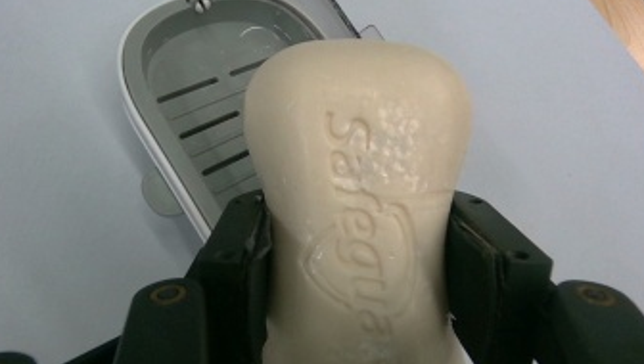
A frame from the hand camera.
Q: I'd like to know the distance between the spot at pixel (526,129) and the spot at pixel (629,66). [meters]
A: 0.084
Q: From this vantage point, how far off is the spot at pixel (495,248), in meters?
A: 0.075
Q: Give the pixel coordinates of the dish.
A: (192,92)
